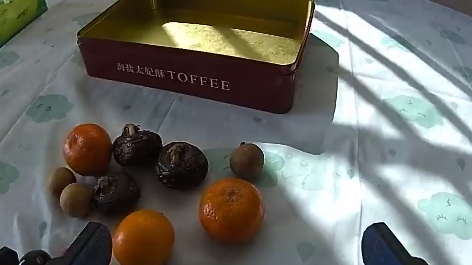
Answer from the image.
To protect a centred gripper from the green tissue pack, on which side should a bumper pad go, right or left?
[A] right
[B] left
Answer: B
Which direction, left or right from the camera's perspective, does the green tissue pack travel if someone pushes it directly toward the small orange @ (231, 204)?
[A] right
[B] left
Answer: A
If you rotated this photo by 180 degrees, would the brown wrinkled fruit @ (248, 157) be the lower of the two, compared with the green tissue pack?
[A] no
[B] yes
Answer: A
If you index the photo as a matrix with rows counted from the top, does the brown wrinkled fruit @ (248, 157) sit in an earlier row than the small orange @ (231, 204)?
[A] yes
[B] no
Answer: A
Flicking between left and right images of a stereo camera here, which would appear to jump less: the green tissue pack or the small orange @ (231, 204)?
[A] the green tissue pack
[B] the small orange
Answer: A
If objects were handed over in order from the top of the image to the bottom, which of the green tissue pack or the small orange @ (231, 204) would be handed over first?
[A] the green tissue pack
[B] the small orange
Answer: A
